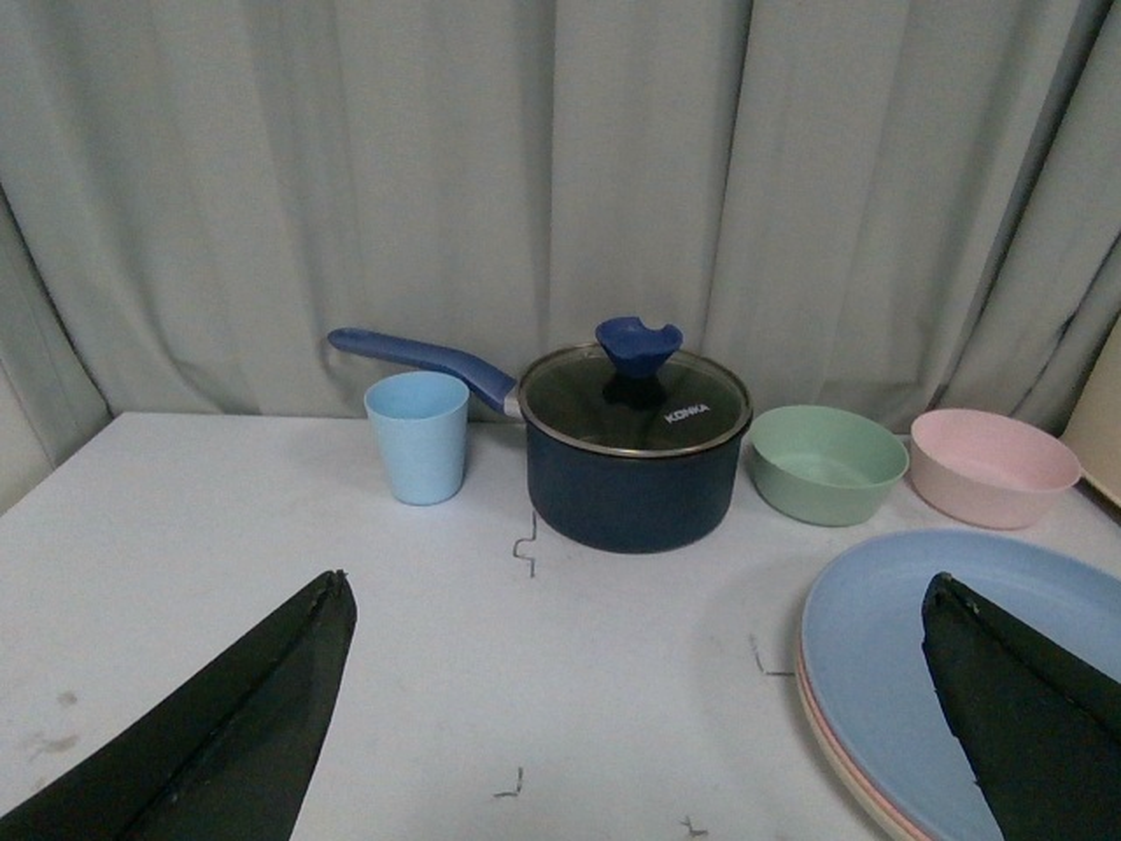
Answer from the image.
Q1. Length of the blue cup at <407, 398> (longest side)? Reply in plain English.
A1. Physically, the blue cup at <407, 398> is about 0.104 metres in length.

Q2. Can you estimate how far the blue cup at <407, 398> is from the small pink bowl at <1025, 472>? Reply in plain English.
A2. A straight line from the small pink bowl at <1025, 472> to the blue cup at <407, 398> would be 0.514 metres long.

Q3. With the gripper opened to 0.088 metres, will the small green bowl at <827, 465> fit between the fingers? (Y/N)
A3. N

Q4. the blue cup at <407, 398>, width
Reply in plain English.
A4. The real-world width of the blue cup at <407, 398> is close to 0.064 metres.

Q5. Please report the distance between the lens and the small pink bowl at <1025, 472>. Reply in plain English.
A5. Relative to the camera, the small pink bowl at <1025, 472> sits at a depth of 0.578 metres.

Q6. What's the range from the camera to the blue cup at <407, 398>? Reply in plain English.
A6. Relative to the camera, the blue cup at <407, 398> sits at a depth of 0.558 metres.

